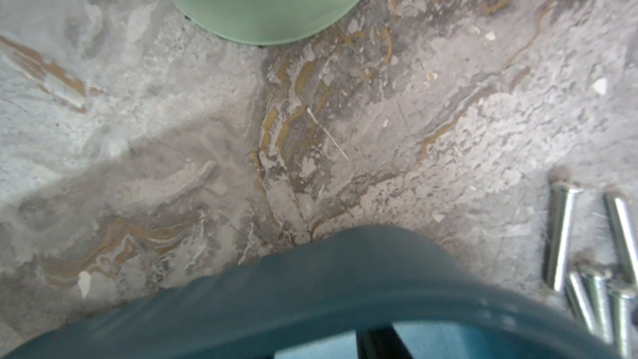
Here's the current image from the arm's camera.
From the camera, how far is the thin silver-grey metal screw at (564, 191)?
roughly 0.097 m

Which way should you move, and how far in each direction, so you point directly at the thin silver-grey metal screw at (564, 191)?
0.094 m to the right, 0.035 m up

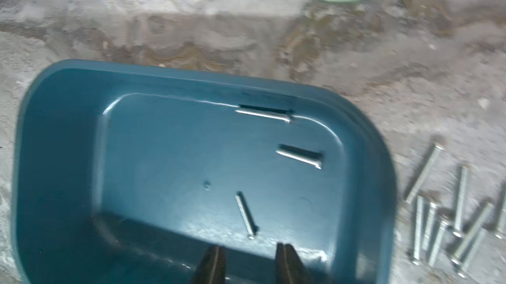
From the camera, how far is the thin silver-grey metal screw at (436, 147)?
roughly 0.175 m

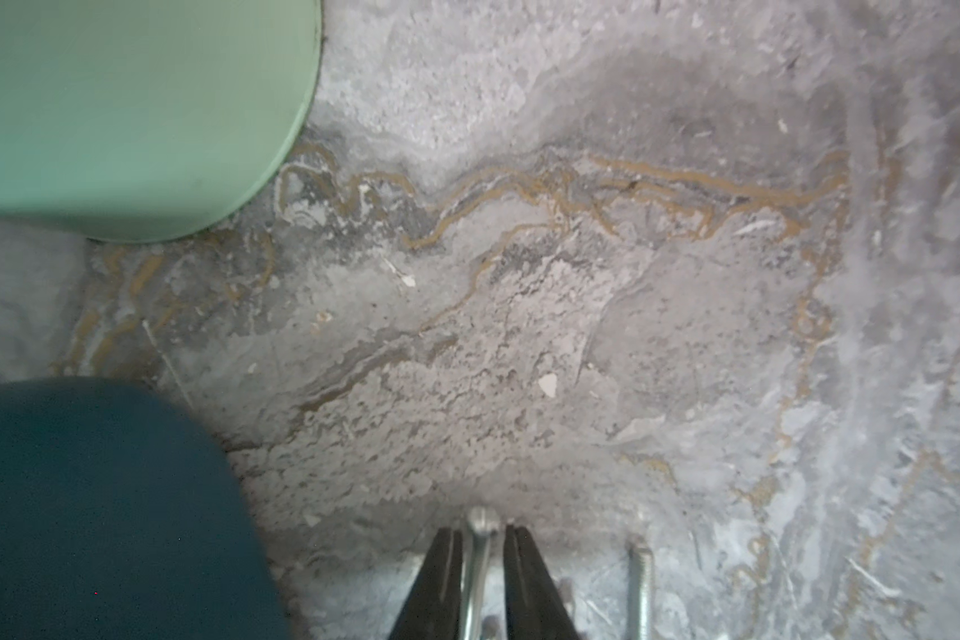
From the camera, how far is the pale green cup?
roughly 0.067 m

